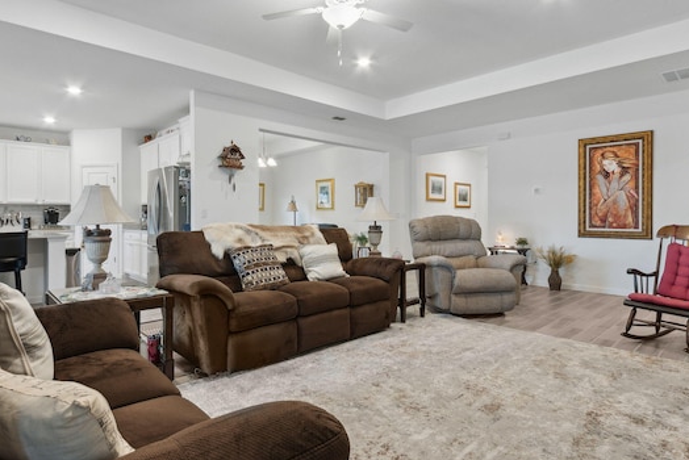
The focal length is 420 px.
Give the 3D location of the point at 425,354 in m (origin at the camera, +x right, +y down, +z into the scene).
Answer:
(0.62, 0.96, 3.30)

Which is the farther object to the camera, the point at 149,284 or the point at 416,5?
the point at 149,284

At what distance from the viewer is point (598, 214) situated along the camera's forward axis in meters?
6.01

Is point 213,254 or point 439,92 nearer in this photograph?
point 213,254

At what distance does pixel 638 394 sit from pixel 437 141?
5605 millimetres

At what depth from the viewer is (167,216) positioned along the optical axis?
5.38m

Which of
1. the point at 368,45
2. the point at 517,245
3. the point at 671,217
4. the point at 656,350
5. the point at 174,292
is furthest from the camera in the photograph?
the point at 517,245

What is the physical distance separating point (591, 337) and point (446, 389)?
1980 millimetres

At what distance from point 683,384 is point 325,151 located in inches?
295

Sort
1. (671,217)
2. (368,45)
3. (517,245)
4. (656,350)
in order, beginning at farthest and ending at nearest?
(517,245) > (671,217) > (368,45) > (656,350)

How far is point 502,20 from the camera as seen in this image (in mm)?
3809

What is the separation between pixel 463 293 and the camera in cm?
450

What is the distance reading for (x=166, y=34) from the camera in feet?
13.0

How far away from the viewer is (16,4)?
3.10 m

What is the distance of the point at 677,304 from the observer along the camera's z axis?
346 cm

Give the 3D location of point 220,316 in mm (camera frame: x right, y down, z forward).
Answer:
(-829, 571, 2761)

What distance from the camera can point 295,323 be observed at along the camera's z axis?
3.16 m

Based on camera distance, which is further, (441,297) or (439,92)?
(439,92)

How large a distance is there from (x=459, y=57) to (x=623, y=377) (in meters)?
3.41

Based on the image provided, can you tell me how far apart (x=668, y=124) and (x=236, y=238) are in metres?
5.52

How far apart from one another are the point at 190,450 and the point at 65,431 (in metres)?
0.21

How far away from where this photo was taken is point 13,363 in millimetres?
1133

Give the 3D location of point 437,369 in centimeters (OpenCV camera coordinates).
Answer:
(64, 98, 297)
